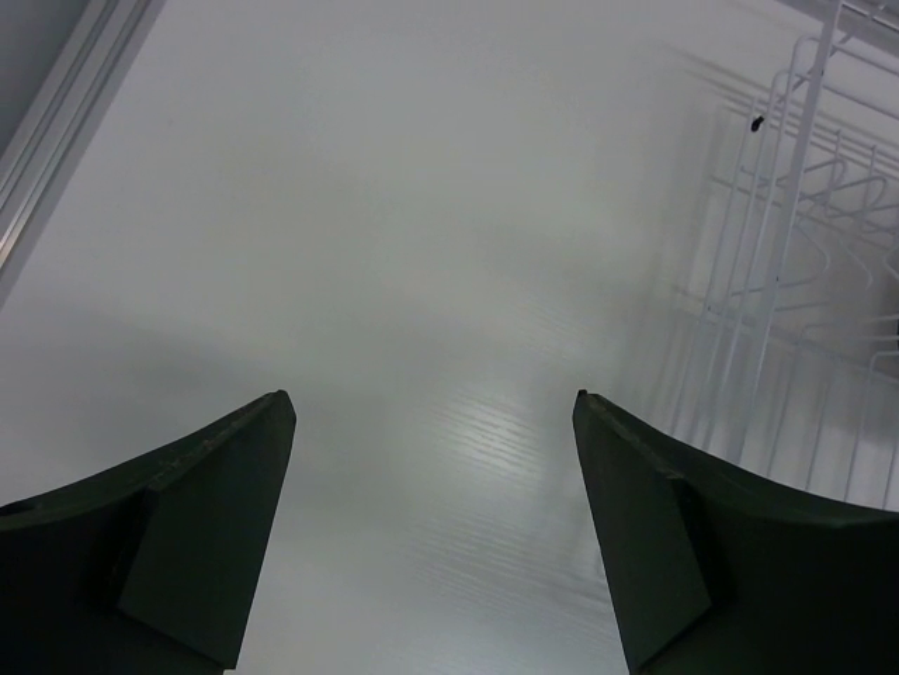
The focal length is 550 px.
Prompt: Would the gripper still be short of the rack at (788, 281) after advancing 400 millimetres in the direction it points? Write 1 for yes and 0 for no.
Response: 0

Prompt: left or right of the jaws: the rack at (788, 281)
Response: right

